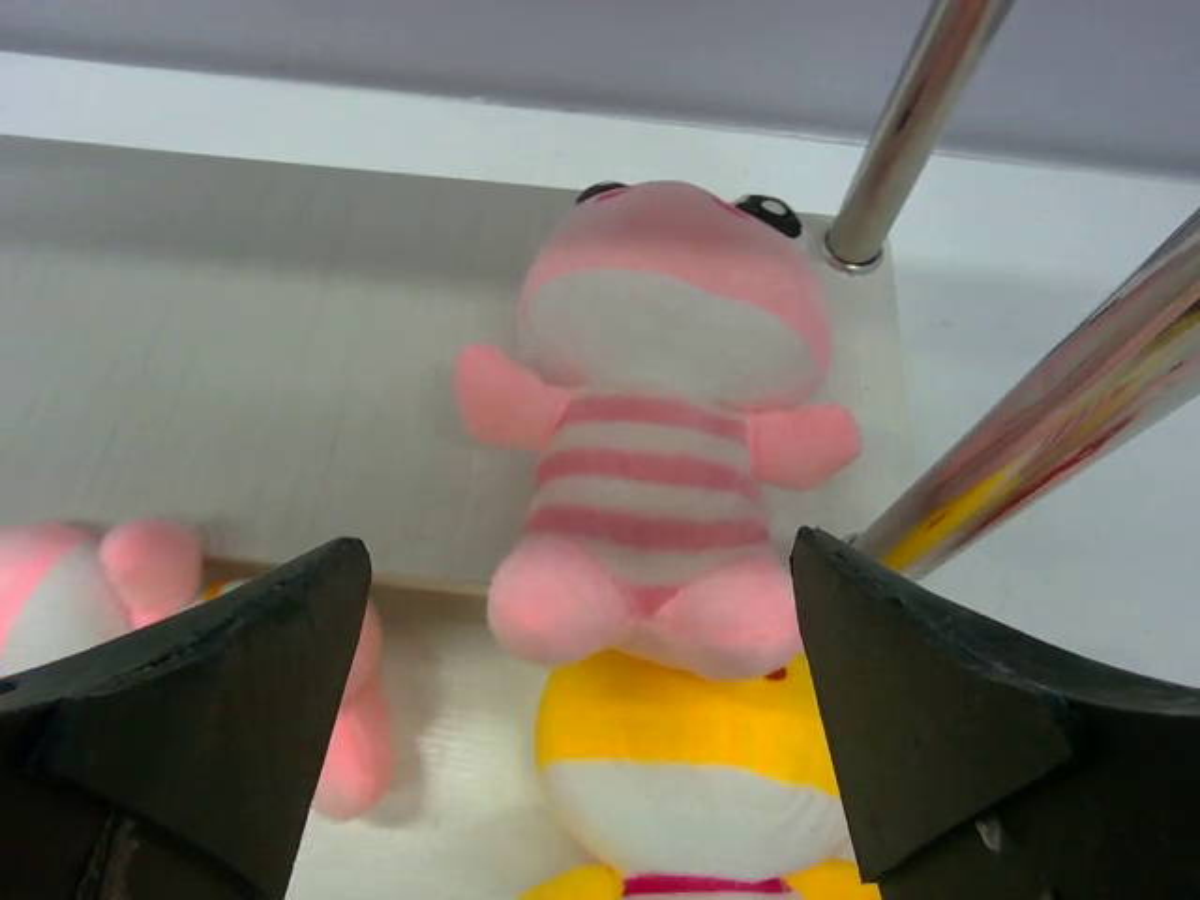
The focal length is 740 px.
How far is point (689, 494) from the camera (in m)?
0.22
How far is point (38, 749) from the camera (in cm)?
6.4
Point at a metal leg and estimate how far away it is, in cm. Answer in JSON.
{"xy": [960, 27], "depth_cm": 24.1}
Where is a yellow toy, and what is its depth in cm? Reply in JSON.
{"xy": [694, 782], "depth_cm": 23.3}
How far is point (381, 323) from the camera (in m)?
0.32
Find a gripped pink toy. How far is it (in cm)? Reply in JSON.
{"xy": [672, 323], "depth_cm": 23.0}
